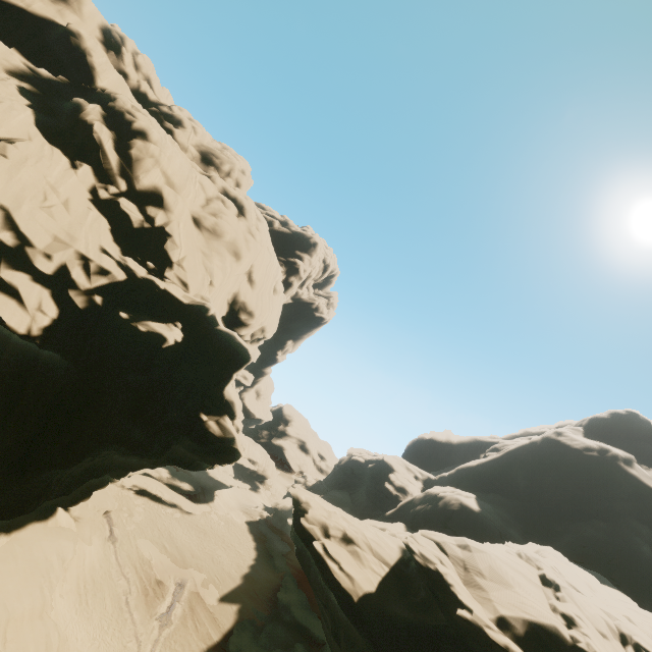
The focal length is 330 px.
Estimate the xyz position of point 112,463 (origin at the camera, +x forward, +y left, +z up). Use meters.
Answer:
(18.98, 12.43, -7.98)

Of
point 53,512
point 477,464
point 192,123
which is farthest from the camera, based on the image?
point 477,464

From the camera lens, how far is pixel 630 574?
34.5m

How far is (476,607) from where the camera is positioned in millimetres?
15492

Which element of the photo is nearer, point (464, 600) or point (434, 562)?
point (464, 600)

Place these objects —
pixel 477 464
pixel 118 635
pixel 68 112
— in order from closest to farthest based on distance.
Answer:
pixel 68 112 < pixel 118 635 < pixel 477 464

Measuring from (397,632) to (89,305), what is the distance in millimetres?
21630

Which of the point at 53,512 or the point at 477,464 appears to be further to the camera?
the point at 477,464

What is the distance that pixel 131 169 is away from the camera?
21.0 metres

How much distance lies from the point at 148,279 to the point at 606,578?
169ft

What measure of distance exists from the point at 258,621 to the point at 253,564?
7.56 m

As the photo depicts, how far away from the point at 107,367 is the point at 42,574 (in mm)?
19792

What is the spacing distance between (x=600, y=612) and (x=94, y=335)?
2945 centimetres

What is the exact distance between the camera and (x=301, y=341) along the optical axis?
70125 mm

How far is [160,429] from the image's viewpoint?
49.0 feet

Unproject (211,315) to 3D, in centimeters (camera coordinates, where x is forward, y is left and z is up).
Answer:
(1720, 605, 56)

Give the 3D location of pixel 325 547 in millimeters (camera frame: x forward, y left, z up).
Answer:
(19359, 30, -13158)

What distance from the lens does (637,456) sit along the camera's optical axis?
48438 mm

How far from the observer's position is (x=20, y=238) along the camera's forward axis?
1298 cm

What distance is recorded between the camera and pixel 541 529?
41.2 metres

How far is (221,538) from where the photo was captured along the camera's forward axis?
41.4 metres

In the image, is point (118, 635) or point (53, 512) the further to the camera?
point (53, 512)

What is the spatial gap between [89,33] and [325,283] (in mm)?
46053
